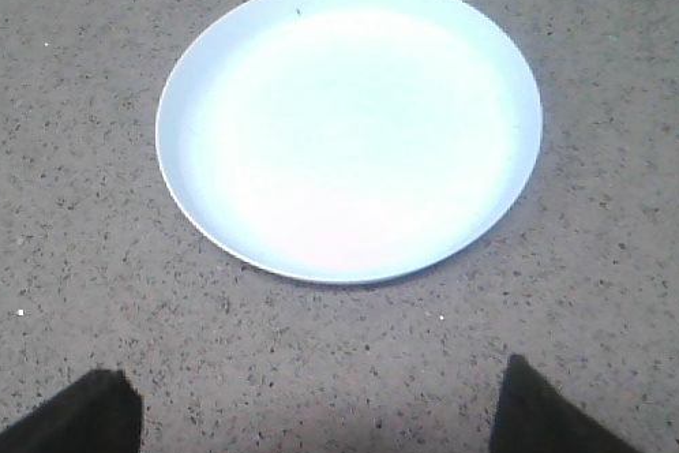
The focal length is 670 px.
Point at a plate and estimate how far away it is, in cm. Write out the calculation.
Location: (349, 126)
Endpoints: (156, 130), (540, 130)
Span in pixels = 540 - 156 = 384 px
Physical span ≈ 18.4 cm
Distance = focal length · physical span / span in pixels = 670 · 18.4 / 384 = 32.1 cm
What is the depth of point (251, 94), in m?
0.359
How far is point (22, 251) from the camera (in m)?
0.324
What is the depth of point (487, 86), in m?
0.342
